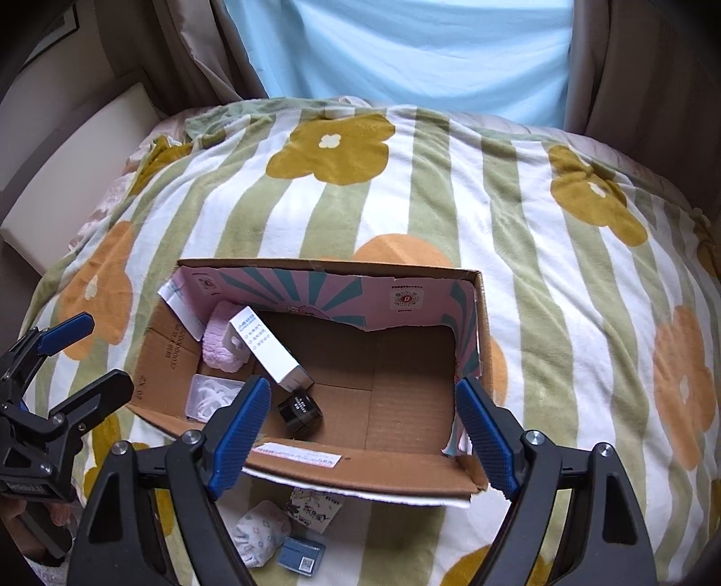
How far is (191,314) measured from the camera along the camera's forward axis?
0.286m

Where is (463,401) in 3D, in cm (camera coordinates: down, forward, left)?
(3.9, 10.6, -4.3)

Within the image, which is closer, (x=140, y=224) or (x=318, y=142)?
(x=140, y=224)

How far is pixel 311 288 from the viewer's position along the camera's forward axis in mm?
263

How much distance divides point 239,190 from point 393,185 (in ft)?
0.874

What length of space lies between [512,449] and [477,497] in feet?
0.671

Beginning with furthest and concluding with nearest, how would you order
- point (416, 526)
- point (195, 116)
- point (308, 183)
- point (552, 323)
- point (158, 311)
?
point (195, 116) > point (308, 183) > point (552, 323) > point (158, 311) > point (416, 526)

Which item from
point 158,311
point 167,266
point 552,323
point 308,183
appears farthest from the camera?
point 308,183

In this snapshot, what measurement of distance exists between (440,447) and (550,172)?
1.735 ft

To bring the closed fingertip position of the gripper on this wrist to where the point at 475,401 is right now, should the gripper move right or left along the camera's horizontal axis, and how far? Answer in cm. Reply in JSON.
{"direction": "right", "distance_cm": 4.3}

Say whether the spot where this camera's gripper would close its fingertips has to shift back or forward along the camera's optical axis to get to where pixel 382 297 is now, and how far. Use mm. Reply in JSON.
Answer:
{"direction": "forward", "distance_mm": 121}

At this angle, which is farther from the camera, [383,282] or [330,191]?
[330,191]

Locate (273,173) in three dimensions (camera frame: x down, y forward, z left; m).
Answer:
(-0.257, 0.467, 0.167)

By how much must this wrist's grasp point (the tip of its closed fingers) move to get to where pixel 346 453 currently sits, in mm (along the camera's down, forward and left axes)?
(90, 88, 13)

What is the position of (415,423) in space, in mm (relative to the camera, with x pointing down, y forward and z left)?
(114, 252, -54)

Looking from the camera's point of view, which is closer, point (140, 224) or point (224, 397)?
point (224, 397)

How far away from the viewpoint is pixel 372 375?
0.283 meters

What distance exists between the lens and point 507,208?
1.306ft

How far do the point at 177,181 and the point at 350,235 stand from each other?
388 mm

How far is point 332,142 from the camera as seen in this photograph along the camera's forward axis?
1.594ft

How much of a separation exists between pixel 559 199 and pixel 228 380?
1.918ft

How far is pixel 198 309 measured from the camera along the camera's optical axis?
29.7 centimetres

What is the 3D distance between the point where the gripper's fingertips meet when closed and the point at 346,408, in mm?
157

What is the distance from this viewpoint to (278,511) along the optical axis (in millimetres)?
227

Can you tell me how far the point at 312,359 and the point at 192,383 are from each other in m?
0.154

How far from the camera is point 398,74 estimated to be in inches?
26.19

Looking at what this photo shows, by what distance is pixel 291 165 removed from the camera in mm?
472
